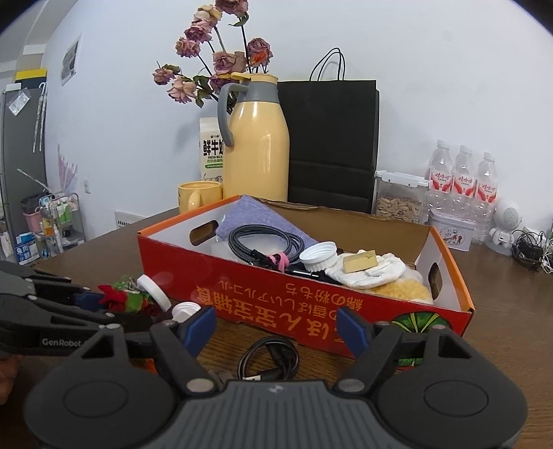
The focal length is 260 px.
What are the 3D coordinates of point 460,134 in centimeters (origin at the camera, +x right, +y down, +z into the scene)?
(45.1, -28.2, 46.5)

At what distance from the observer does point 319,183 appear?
570mm

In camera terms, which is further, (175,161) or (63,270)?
(175,161)

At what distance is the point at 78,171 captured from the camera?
129.6cm

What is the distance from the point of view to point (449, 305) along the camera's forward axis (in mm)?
186

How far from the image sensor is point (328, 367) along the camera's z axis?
193 millimetres

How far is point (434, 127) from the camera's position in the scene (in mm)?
494

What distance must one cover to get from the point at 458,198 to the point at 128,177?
129.2 cm

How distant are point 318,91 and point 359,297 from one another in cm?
51.5

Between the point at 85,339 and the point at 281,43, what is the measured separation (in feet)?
2.634

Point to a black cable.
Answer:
(269, 361)

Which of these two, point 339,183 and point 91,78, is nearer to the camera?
point 339,183

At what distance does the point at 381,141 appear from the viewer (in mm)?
571

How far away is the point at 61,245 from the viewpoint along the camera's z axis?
129.1 cm

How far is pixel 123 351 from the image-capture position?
6.3cm

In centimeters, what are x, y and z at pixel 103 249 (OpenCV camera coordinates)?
(-31.1, 0.1, 38.6)

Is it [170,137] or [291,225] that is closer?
[291,225]

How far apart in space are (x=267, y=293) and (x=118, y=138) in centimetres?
125.4
